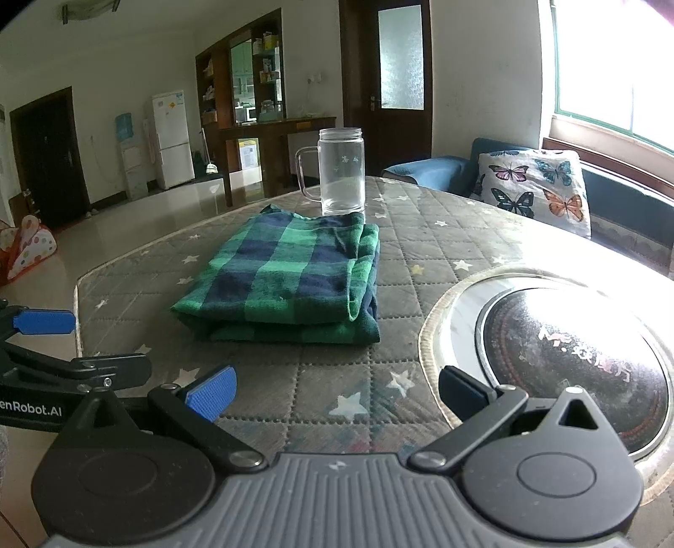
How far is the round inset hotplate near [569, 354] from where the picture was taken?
Approx. 0.23 m.

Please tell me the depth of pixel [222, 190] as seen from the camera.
Approx. 3.47 m.

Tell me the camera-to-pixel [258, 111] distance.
Approx. 3.11 m.

